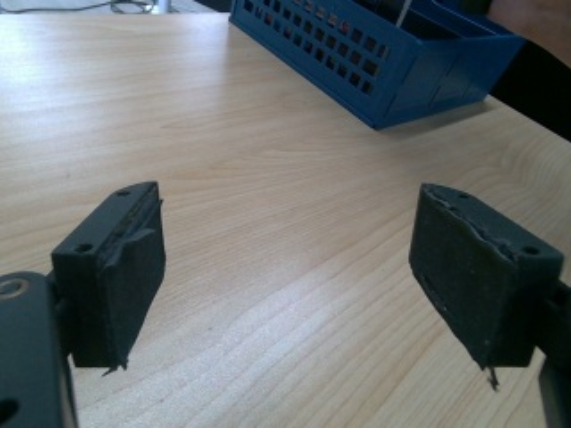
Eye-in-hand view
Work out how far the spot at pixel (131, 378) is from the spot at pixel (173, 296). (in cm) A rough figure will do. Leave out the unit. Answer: 4
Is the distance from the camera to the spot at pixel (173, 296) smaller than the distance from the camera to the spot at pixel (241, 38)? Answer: Yes.
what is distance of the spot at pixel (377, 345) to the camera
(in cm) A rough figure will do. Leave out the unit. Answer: 21
